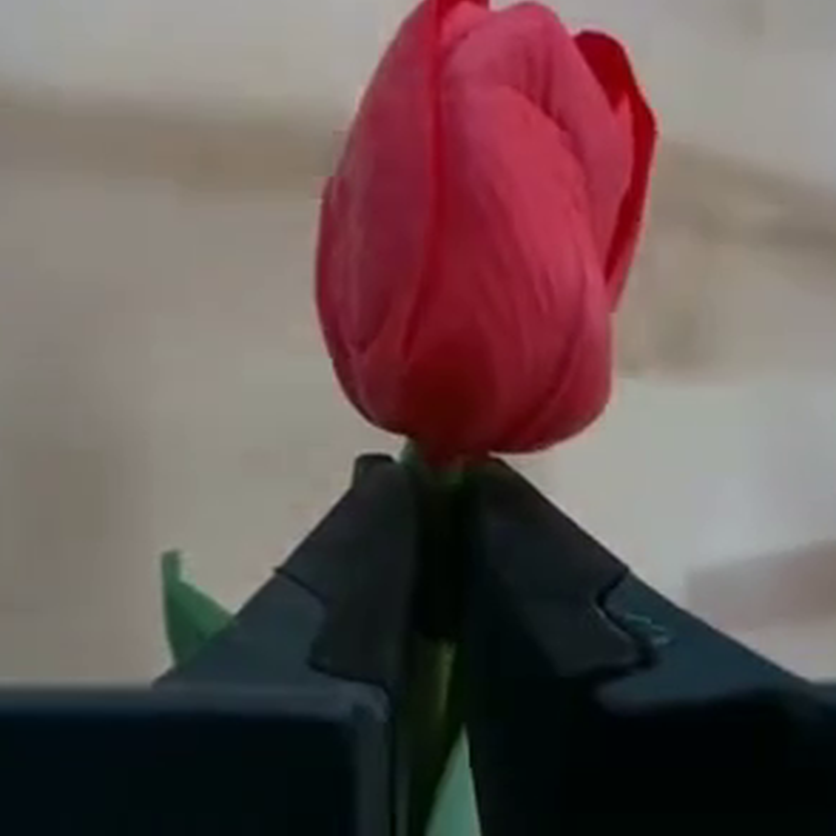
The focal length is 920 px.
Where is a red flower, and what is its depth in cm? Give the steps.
Pixel: (487, 186)
Endpoints: (434, 459), (520, 4)
Size in pixels = √((520 − 434)² + (459 − 4)²) = 463 px
True size ≈ 4.6 cm
Depth = focal length × true size ÷ size in pixels = 920 × 4.6 ÷ 463 = 9.1 cm
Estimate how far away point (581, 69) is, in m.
0.092
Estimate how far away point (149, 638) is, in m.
0.145
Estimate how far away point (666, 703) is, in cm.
4.7
